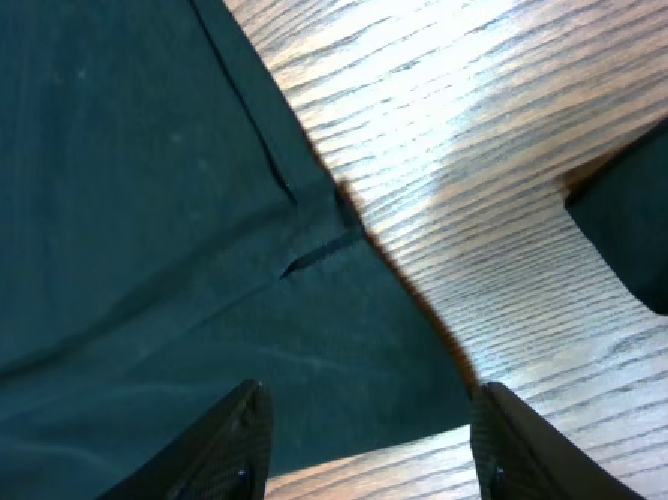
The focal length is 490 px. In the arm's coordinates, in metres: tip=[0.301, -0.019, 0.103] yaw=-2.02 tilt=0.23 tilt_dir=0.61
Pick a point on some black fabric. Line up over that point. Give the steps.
Black fabric: pixel (140, 267)
Spot straight below the gripper: (427, 228)
Error right in the image ≈ -0.141 m
Error up in the image ≈ -0.032 m
Image right, in the arm's axes = (cos(yaw), sin(yaw)) = (cos(-2.02), sin(-2.02)) = (-0.434, -0.901)
Image up, in the arm's axes = (-sin(yaw), cos(yaw)) = (0.901, -0.434)
Move = error right × image right + error up × image up = -0.141 × (-0.434, -0.901) + (-0.032) × (0.901, -0.434) = (0.032, 0.141) m
New position = tip + move = (0.301, -0.019) + (0.032, 0.141) = (0.333, 0.122) m
Distance to move = √(0.032² + 0.141²) = 0.145 m
Lined up before the move (within 0.02 m)? 0.145 ≥ 0.02, so no
